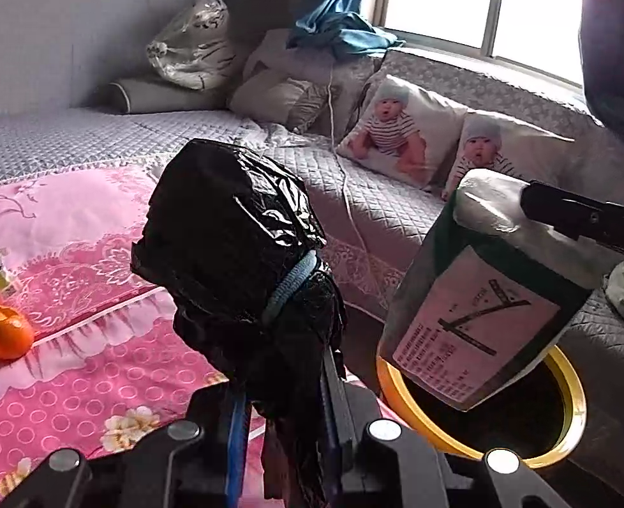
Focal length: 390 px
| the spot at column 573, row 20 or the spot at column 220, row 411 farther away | the spot at column 573, row 20 |
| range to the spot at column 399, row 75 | 1.53 meters |
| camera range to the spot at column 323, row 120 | 1.66 meters |
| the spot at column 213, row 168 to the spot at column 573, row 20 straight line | 2.05 meters |
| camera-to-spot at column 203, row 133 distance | 1.43 meters |
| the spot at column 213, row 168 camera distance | 0.10 meters |
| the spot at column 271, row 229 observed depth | 0.10 meters |
